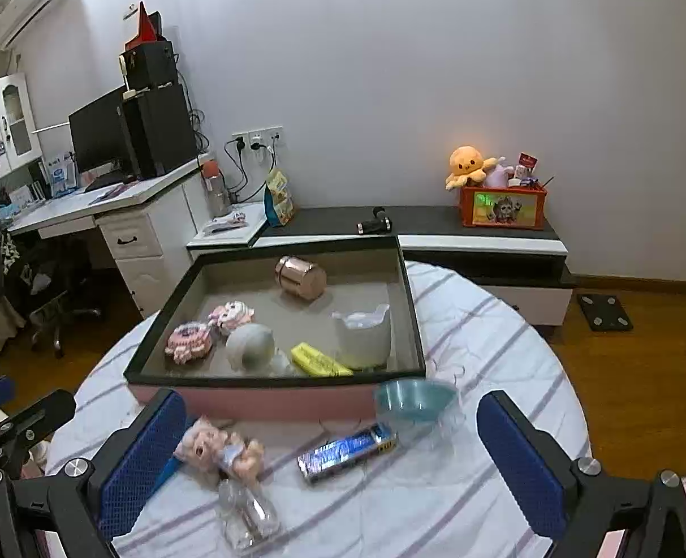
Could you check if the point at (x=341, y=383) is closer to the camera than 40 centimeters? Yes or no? Yes.
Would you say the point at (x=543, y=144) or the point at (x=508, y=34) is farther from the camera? The point at (x=543, y=144).
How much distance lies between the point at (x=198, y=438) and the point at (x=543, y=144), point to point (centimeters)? Approximately 152 centimeters.
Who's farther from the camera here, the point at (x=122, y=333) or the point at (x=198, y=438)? The point at (x=122, y=333).
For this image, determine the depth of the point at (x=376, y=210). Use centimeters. Approximately 138 centimeters.
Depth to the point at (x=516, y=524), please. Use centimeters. Approximately 18 centimeters.
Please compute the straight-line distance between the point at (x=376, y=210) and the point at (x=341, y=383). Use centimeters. Approximately 118 centimeters.
